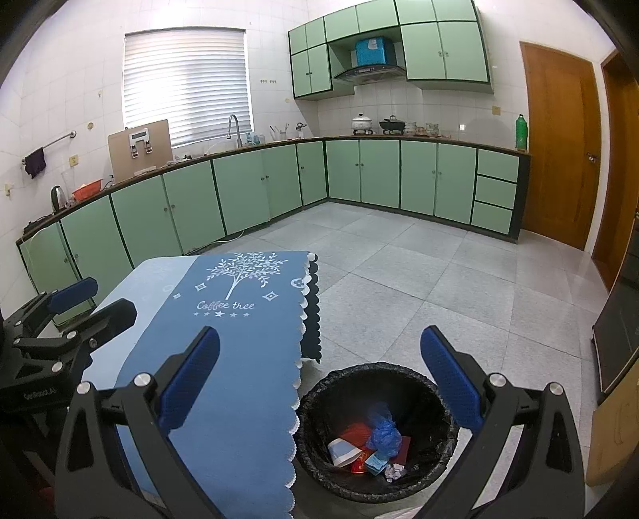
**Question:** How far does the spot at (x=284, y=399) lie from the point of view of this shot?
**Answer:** around 28.3 centimetres

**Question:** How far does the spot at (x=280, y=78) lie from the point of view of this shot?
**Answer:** around 235.7 centimetres

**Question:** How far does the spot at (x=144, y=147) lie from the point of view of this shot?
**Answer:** around 139.1 centimetres

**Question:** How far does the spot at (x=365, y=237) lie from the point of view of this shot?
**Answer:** around 189.4 centimetres

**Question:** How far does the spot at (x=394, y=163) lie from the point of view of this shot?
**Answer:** around 210.0 centimetres

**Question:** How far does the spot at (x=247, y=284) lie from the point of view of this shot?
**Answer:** around 52.5 centimetres

